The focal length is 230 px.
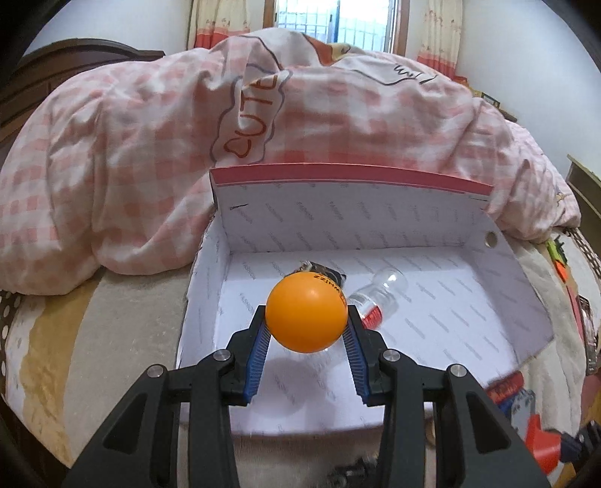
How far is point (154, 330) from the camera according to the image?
15.1 centimetres

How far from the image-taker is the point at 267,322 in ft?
0.322

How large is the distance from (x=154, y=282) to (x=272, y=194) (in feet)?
0.463

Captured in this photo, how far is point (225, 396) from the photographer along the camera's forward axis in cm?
6.4

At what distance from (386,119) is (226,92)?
5.60 inches

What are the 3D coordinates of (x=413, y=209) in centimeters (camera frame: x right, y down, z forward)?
(10.0, -3.9, 19.4)

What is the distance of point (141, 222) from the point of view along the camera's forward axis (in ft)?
0.549

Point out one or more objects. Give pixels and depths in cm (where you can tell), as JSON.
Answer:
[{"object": "pink checked quilt", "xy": [150, 150], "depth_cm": 14.1}, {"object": "orange ball", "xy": [306, 312], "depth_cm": 8.9}, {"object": "clear plastic bottle", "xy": [379, 296]}, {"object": "open red box", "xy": [518, 285]}]

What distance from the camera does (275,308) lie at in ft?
0.306

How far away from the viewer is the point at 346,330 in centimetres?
10.3

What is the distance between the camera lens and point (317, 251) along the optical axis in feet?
0.724

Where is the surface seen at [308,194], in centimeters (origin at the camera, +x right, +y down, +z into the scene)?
(0.2, -4.5, 17.8)

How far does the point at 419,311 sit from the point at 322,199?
12.5cm

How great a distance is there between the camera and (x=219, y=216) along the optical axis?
7.04 inches

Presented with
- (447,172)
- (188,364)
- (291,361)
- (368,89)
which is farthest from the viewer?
(447,172)

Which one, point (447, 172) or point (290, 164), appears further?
point (447, 172)

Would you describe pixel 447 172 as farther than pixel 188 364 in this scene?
Yes

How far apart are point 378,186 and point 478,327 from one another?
160 millimetres
